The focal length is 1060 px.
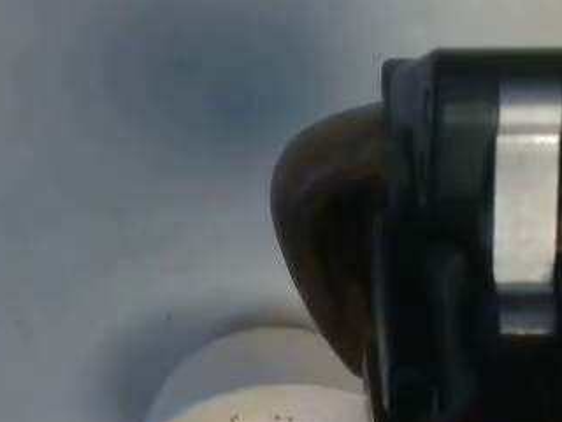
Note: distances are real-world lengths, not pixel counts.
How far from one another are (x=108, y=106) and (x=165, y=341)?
12.6 centimetres

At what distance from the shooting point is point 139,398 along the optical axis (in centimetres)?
48.3

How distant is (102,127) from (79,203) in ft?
0.121

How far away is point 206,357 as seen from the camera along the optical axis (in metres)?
0.428

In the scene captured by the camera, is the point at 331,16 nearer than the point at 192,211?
Yes

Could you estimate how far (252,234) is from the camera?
0.422 meters

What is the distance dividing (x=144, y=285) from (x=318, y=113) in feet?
0.355

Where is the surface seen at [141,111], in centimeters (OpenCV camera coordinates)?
(-4.9, -3.5, 37.8)

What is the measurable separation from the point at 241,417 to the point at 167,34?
0.203 meters

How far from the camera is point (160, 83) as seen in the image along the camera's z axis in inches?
14.62

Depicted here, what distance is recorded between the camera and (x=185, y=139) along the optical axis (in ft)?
1.273

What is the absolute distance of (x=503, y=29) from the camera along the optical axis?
0.369 meters

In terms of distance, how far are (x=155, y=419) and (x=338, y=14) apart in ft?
0.571

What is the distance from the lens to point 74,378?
1.543 feet

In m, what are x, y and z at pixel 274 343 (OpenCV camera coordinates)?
(-0.002, 0.053, 0.424)

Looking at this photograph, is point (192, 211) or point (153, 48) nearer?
point (153, 48)

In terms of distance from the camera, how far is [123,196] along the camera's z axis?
1.325ft

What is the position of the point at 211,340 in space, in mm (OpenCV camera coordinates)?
(-30, 56, 461)

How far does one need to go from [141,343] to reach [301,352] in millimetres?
79

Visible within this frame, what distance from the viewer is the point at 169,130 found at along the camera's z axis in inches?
15.16
